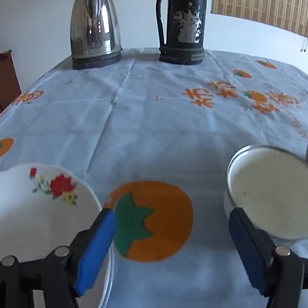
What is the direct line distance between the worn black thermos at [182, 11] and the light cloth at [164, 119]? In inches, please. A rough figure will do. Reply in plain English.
Roughly 13 inches.
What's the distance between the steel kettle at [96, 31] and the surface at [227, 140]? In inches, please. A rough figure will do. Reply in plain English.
Just about 19 inches.
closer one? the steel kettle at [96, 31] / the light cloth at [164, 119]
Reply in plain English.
The light cloth is closer.
